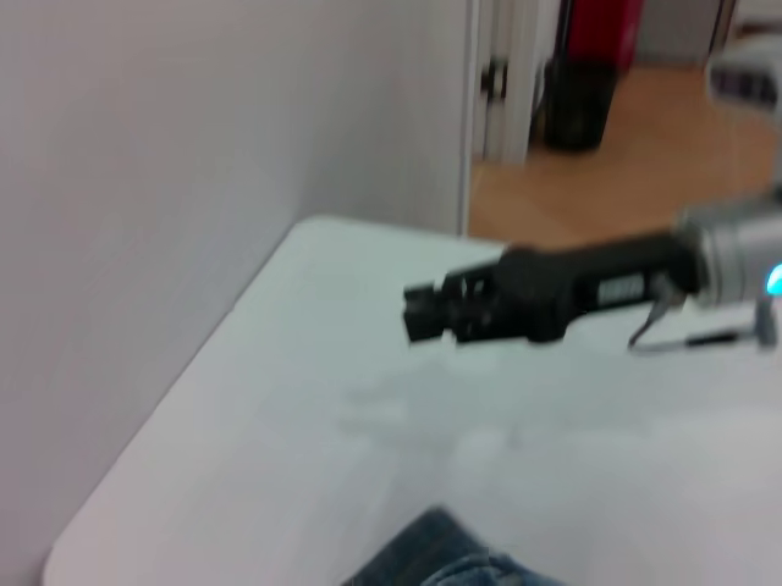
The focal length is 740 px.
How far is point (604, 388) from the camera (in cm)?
52.3
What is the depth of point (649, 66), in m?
2.75
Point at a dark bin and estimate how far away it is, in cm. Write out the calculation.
Position in the image: (579, 86)
Endpoints: (577, 150), (582, 62)
Size in the image = sqrt((582 - 577)^2 + (150 - 62)^2) = 88 px
Real size ≈ 25.9 cm
Distance from the camera = focal length * real size / size in the image = 740 * 25.9 / 88 = 217.8 cm
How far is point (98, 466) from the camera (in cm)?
47.5
